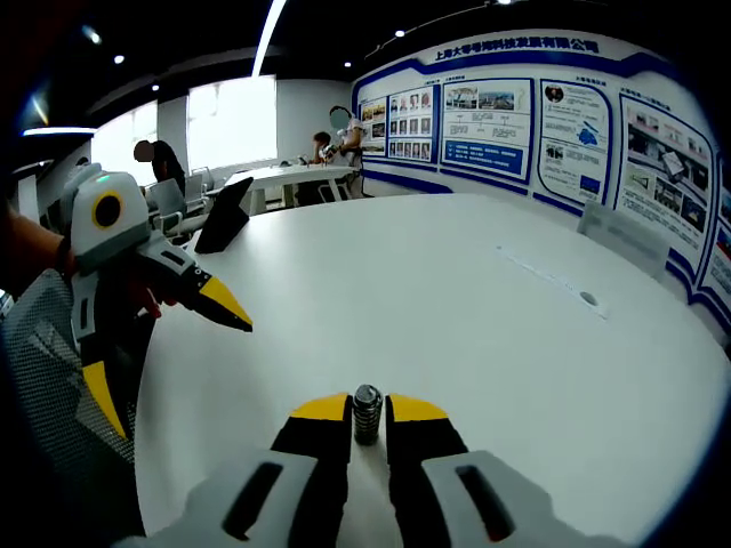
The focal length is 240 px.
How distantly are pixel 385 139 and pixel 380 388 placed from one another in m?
3.946

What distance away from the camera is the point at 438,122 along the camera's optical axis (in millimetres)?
2375

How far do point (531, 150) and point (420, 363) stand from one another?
2.304m

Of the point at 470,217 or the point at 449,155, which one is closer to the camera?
the point at 470,217

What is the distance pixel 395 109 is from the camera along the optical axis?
9.504ft

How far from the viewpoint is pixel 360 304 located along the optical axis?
27.2 centimetres

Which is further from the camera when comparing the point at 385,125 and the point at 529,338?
the point at 385,125

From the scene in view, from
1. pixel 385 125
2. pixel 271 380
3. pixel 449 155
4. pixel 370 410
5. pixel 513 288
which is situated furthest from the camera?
pixel 385 125

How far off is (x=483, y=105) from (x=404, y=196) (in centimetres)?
205.7

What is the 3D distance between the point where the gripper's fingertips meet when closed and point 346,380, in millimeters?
64

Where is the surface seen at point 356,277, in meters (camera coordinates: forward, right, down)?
(0.322, -0.018, -0.005)

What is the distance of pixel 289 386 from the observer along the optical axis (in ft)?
0.570

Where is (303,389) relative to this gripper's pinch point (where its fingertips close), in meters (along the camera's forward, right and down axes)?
(0.047, -0.057, 0.024)

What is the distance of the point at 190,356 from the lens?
0.603ft

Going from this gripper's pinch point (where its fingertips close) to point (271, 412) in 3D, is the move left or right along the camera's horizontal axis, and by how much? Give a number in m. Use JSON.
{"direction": "left", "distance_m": 0.078}

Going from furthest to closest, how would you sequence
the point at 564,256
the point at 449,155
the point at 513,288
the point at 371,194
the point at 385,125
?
the point at 371,194, the point at 385,125, the point at 449,155, the point at 564,256, the point at 513,288

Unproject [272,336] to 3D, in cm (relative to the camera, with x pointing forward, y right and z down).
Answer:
(22.2, -9.8, 5.5)

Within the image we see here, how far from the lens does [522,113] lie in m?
1.448

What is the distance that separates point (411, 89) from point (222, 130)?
312.1cm

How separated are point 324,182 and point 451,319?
2.155 metres

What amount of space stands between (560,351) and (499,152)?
2379mm

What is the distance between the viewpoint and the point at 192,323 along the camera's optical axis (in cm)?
22.5

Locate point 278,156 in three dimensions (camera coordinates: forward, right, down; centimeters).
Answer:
(367.0, -164.7, -223.4)

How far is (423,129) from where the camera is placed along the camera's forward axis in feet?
8.616

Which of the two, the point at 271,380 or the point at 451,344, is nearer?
the point at 271,380

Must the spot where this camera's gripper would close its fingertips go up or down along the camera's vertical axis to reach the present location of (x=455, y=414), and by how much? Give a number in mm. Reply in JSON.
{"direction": "down", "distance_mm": 39}

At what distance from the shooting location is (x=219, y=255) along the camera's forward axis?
38.8 centimetres
